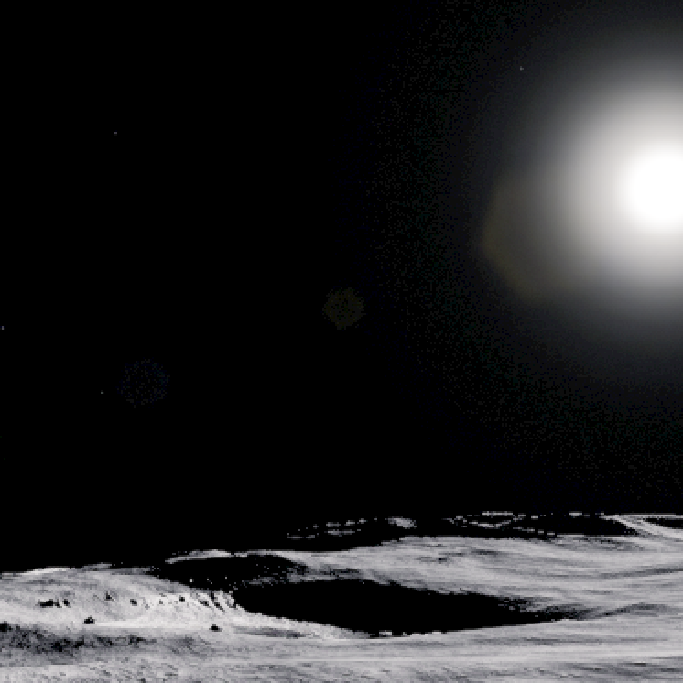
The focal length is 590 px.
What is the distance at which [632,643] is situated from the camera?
77.1 m

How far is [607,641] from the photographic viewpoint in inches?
3161

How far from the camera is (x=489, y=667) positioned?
50.3 meters

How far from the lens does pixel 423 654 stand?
7594 centimetres

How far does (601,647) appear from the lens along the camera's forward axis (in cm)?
7468

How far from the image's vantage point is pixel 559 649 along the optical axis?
75110 millimetres

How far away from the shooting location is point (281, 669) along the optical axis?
5140 cm

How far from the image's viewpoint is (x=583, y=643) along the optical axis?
79.6m
